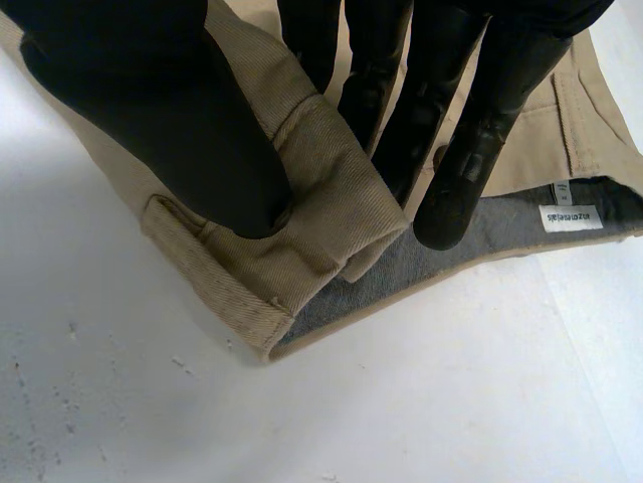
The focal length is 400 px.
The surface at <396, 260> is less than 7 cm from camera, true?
No.
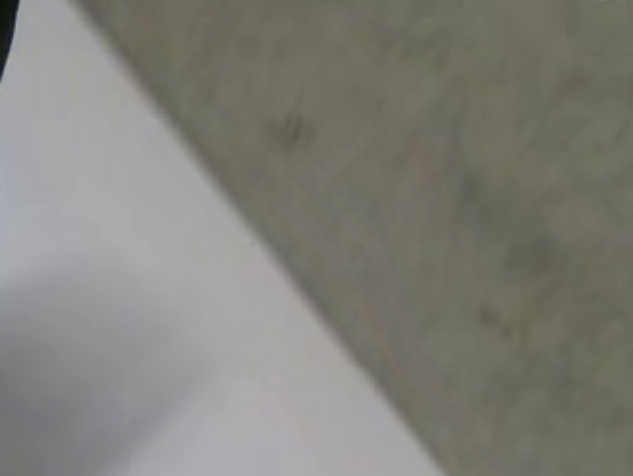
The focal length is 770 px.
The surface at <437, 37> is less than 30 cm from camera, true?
No.
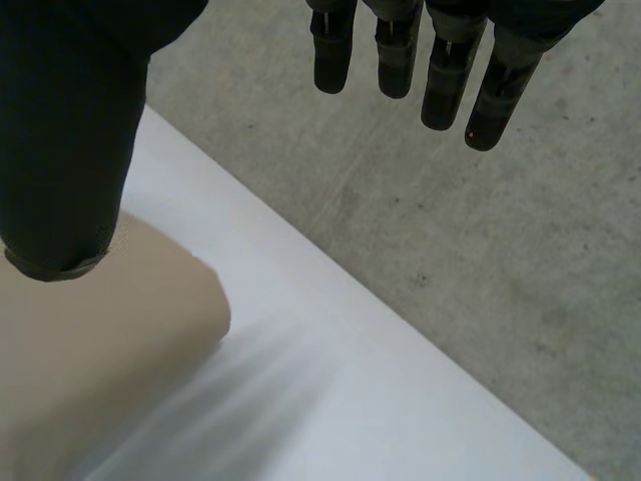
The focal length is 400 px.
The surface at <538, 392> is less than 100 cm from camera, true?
Yes.
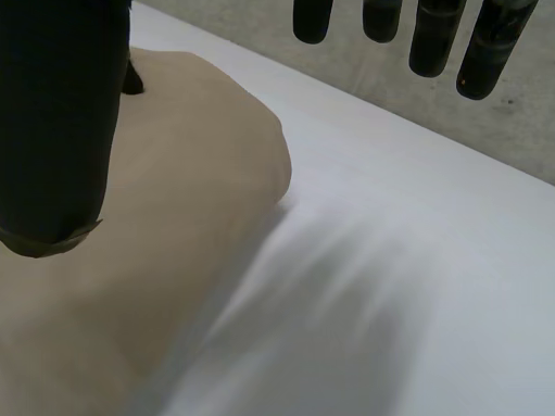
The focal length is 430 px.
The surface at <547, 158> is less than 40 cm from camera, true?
No.
